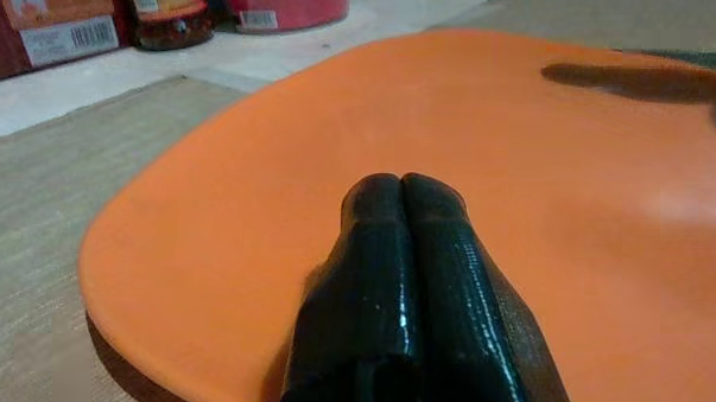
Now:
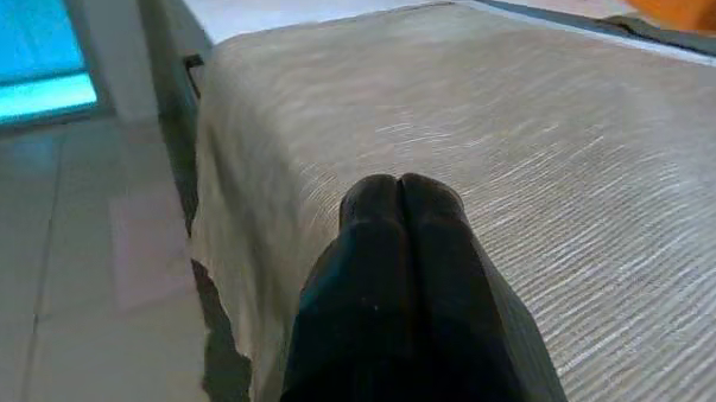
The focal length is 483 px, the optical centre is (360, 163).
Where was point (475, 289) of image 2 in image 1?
on the gripper
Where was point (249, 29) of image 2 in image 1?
out of view
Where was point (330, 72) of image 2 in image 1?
out of view
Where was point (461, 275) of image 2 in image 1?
on the gripper
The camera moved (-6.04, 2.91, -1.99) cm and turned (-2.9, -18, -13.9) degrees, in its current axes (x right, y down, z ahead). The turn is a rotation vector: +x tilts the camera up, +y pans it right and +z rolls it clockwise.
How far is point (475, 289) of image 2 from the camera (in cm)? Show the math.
Same point in image 1: it moves with the camera, so can't triangulate
Depth by eye ~ 6.4 cm
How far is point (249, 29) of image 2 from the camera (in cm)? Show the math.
Same point in image 1: out of view, so can't triangulate
Depth by eye ~ 31.5 cm
